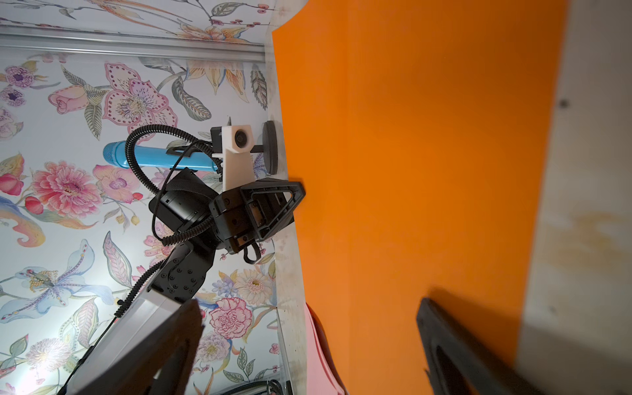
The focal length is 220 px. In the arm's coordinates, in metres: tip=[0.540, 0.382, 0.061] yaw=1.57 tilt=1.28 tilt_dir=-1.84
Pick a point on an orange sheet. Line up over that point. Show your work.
Orange sheet: at (415, 87)
Spot straight below the gripper: (398, 295)
Gap right in the image ≈ 0.003 m
Gap up in the image ≈ 0.088 m
Image right, in the arm's axes = (cos(yaw), sin(yaw)) = (cos(1.57), sin(1.57)) = (0.001, 1.000)
Image up, in the arm's axes = (-sin(yaw), cos(yaw)) = (-1.000, 0.001)
Move = gap right × image right + gap up × image up = 0.003 × (0.001, 1.000) + 0.088 × (-1.000, 0.001) = (-0.088, 0.003) m
Goal = tip + move = (0.540, 0.382) + (-0.088, 0.003) = (0.452, 0.385) m
Distance to move = √((-0.088)² + 0.003²) = 0.088 m
Lined up before the move (within 0.02 m)? 0.088 ≥ 0.02, so no
